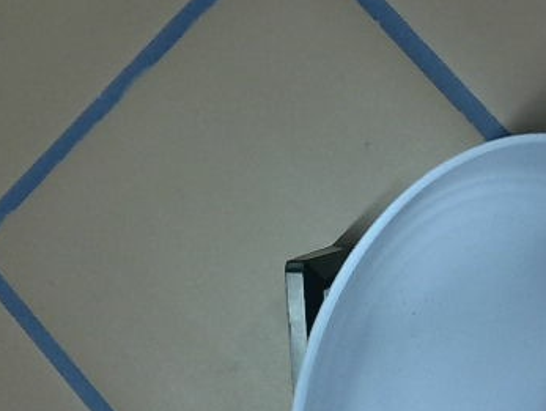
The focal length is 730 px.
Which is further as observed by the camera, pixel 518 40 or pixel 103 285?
pixel 103 285

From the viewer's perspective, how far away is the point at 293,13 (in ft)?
1.128

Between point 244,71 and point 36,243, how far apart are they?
14.0 centimetres

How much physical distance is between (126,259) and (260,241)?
0.231 ft

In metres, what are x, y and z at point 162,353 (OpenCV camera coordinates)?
(-0.054, 0.074, 0.371)

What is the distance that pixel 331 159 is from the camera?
34.1cm

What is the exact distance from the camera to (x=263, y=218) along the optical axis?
1.156 feet

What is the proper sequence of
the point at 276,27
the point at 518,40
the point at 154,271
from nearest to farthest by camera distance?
the point at 518,40
the point at 276,27
the point at 154,271

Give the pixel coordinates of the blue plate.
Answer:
[518, 373]

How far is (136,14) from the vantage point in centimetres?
36.9

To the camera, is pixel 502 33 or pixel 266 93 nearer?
pixel 502 33

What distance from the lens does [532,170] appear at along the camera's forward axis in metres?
0.240

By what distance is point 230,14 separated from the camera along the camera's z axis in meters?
0.353

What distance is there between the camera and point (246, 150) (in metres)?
0.354

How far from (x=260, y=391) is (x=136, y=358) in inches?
2.61

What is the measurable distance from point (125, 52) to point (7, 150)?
0.082 metres

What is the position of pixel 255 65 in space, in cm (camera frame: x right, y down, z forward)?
(-0.8, -6.7, 35.1)

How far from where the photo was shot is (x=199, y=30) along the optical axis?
0.359 m
